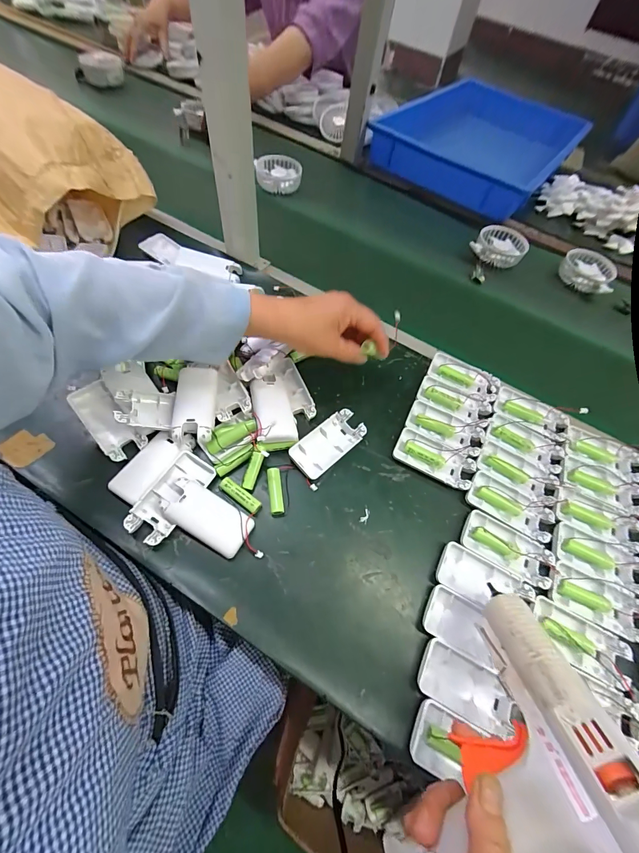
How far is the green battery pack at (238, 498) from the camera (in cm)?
36.9
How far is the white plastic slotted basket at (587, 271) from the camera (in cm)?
62.7
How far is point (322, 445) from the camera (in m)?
0.397
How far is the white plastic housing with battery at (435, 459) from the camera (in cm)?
41.0
